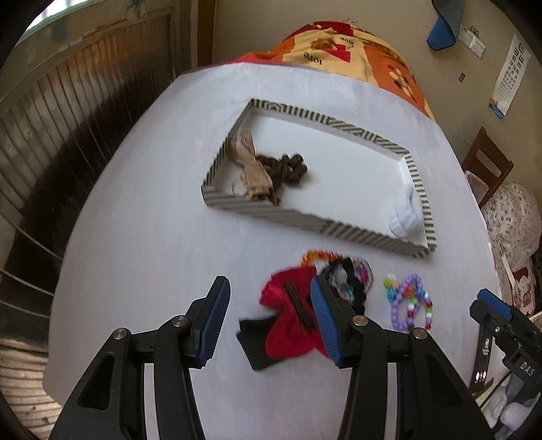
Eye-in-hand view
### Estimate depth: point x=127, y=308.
The estimated depth of point x=127, y=308 from the camera is 6.9 in.

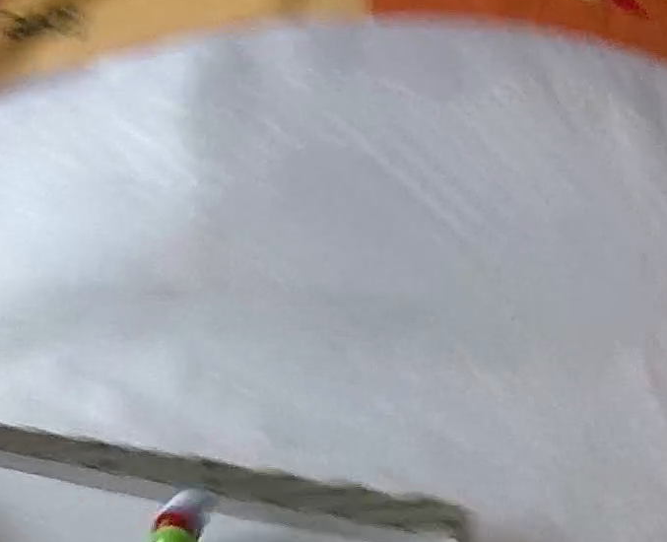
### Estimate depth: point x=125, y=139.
The estimated depth of point x=125, y=139 from the camera is 10.4 in.

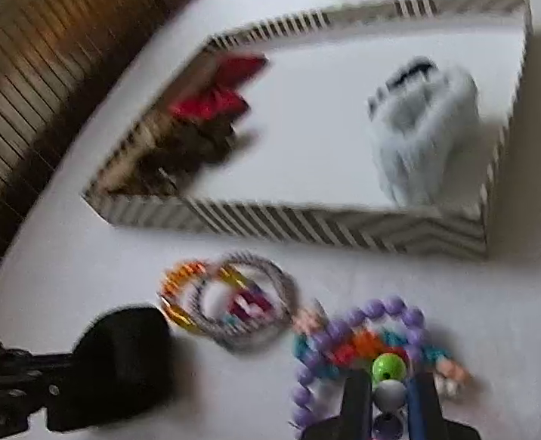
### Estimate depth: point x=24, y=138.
The estimated depth of point x=24, y=138 from the camera is 24.4 in.

